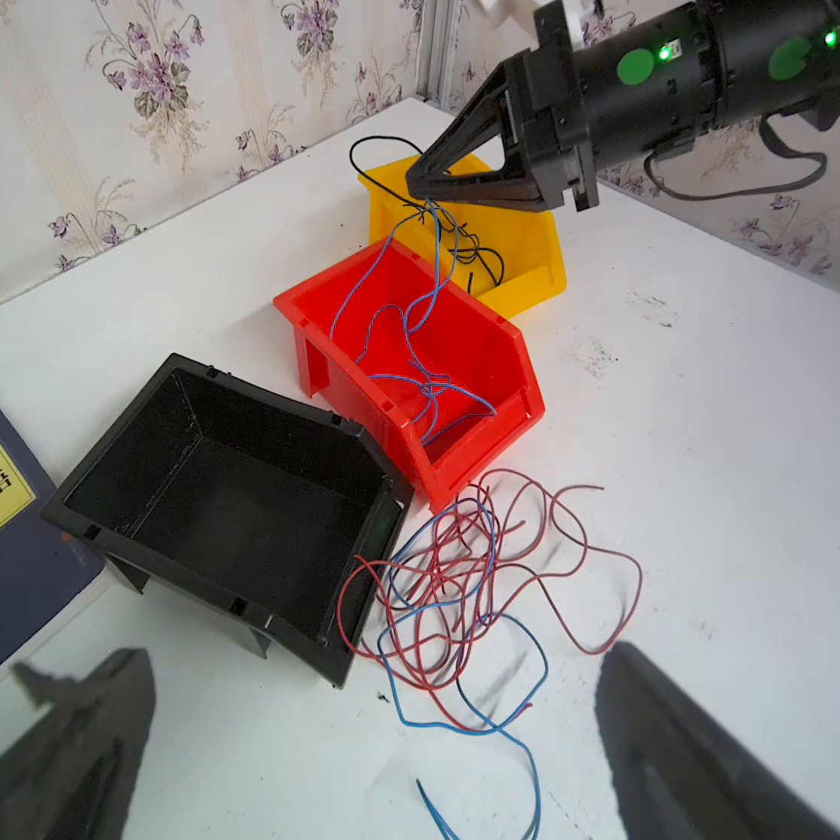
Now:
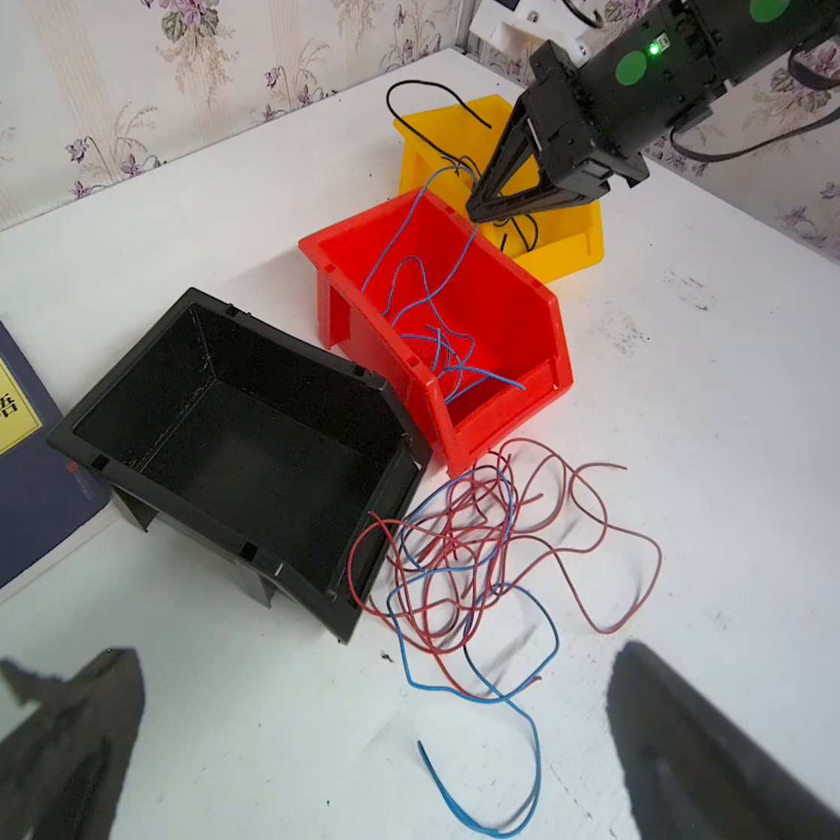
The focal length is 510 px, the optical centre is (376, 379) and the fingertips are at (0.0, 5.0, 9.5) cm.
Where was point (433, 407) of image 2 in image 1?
[410, 448]
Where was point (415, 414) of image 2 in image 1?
[394, 456]
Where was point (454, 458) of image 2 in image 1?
[436, 494]
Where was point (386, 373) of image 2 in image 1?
[363, 419]
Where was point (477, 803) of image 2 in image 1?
[480, 837]
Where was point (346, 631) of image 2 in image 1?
[340, 676]
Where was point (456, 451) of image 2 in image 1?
[436, 488]
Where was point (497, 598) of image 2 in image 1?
[487, 628]
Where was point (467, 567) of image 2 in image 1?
[455, 600]
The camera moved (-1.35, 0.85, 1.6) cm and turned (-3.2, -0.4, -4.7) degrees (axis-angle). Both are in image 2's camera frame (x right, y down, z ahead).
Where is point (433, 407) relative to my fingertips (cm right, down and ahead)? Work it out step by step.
In image 1: (410, 448)
Lens distortion: small
With the camera's turn undone = (410, 448) rotated by (3.2, 0.4, 4.7) degrees = (409, 422)
Shift in x = 409 − 433 = -24 px
Pixels from centre = 409 − 376 = 33 px
Depth = (focal length × move right − pixels from centre × move ahead) / shift = (510 × (-1.35) − 33 × 1.6) / (-24) = (-688.5 − 52.8) / (-24) = -741.3 / (-24) = 30.9 cm
Right of the camera = (x − centre x) × depth / focal length = (433 − 376) × 30.9 / 510 = 3.5 cm
Down from the camera = (y − centre y) × depth / focal length = (407 − 379) × 30.9 / 510 = 1.7 cm
Offset = (right, down, depth) − fingertips = (3.5, 1.7, 30.9) − (0.0, 5.0, 9.5) = (3.5, -3.3, 21.4) cm
Between the fingers? no
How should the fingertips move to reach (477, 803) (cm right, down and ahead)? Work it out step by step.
In image 1: (480, 837)
Lens distortion: small, but non-square pixels can throw off triangulation
Estimated depth ≈ 25.6 cm
Right of the camera ≈ 5.1 cm
Down from the camera ≈ 20.0 cm
Offset = (right, down, depth) − fingertips = (5.1, 20.0, 25.6) − (0.0, 5.0, 9.5) = (5.1, 15.0, 16.1) cm
Between the fingers? no
